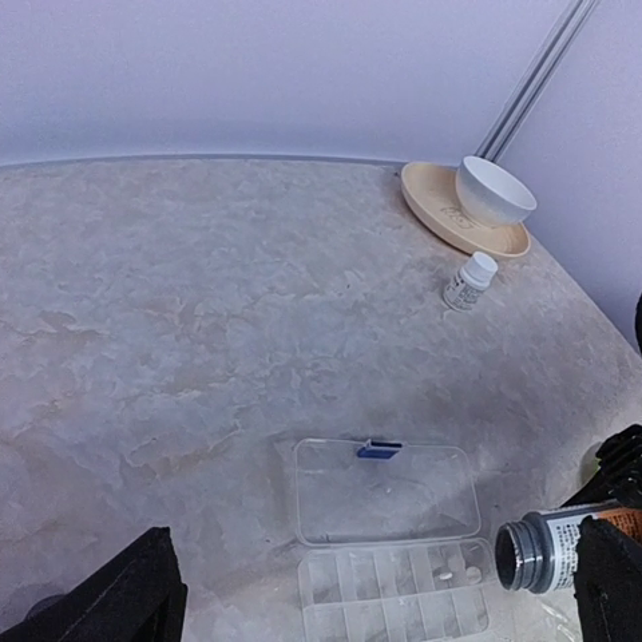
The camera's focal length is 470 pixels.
If you push the grey labelled bottle located at column 535, row 547 sideways from its left side, as seen from the camera, does it move toward the gripper or away from the gripper? away from the gripper
Would shifting the grey labelled bottle located at column 535, row 547 a little to the right in the picture bring it closer to the blue clip there? no
If the image is revealed gradually from the bottom up, which of the blue clip or the grey labelled bottle located at column 535, row 547 appears first? the grey labelled bottle
If you crop this photo a little at a time from the top edge, which of the grey labelled bottle located at column 535, row 547 or the blue clip gets cut off first? the blue clip
